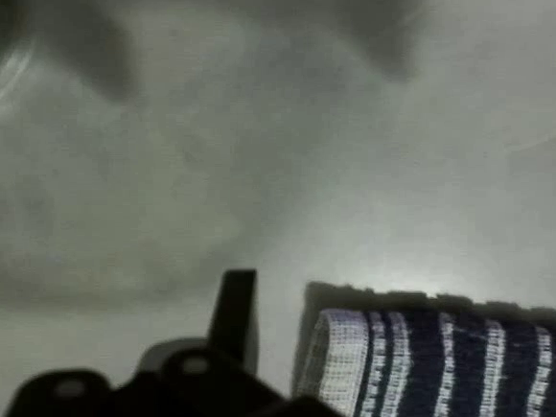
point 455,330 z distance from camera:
254 mm
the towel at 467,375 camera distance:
255 mm
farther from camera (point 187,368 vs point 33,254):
point 33,254
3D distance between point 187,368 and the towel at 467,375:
168 mm
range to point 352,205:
250 mm
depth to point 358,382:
250 mm
